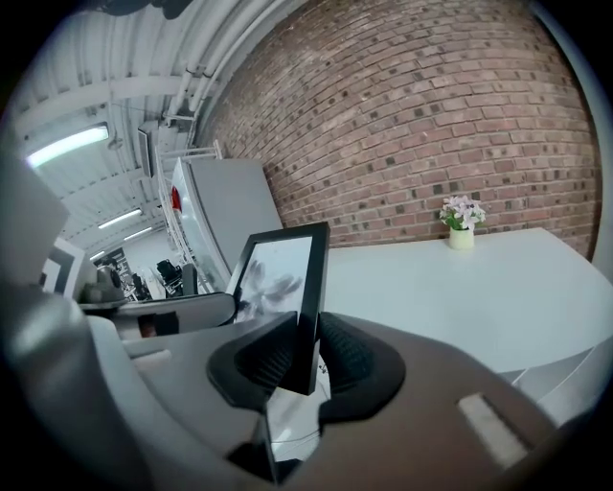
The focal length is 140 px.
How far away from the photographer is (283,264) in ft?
0.478

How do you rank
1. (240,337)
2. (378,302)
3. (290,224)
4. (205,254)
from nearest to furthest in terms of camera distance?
(240,337), (378,302), (205,254), (290,224)

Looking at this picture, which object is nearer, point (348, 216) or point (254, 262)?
point (254, 262)

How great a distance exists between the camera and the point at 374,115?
504 millimetres

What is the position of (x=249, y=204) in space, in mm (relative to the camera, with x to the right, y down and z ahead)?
(-368, -232, 837)

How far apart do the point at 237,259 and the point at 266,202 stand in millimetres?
428

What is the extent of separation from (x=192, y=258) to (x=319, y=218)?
103.3cm

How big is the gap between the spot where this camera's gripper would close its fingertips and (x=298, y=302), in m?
0.017

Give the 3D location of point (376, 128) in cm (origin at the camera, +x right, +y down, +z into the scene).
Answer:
(31.3, -52.9, 52.8)

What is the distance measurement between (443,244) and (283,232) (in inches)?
27.40

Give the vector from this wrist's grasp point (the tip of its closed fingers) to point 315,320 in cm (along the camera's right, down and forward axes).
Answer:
(1.2, 1.2, 0.3)

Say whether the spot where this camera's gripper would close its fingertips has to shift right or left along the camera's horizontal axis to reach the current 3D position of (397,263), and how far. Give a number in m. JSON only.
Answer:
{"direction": "right", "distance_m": 0.358}

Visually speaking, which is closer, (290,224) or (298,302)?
(298,302)

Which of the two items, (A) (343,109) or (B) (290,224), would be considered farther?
(B) (290,224)

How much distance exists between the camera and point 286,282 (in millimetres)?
135

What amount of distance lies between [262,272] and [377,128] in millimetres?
769

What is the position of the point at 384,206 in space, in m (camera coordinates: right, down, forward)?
(0.377, -0.179, 0.664)

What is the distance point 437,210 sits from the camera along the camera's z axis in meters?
0.522

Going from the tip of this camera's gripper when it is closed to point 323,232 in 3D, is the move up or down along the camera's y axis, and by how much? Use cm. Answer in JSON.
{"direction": "up", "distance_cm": 6.3}

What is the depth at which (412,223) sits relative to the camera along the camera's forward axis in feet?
2.013

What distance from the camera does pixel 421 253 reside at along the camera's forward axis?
0.505m

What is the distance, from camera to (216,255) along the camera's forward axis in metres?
0.661

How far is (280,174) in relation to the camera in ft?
3.122

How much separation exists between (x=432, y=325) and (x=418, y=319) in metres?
0.037

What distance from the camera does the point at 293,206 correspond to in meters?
0.998

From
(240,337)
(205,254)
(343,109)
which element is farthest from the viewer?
(205,254)

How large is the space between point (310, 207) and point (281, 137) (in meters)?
0.517
